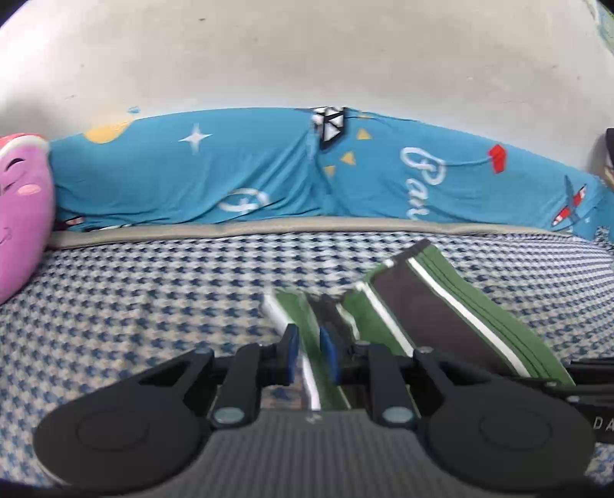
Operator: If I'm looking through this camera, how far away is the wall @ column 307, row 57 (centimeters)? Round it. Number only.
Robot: 41
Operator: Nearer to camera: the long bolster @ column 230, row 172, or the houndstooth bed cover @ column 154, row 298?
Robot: houndstooth bed cover
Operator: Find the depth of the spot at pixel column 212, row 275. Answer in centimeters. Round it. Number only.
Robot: 33
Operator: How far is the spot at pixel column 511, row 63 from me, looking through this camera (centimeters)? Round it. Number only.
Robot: 41
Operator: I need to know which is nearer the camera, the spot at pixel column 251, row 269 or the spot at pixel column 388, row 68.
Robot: spot at pixel column 251, row 269
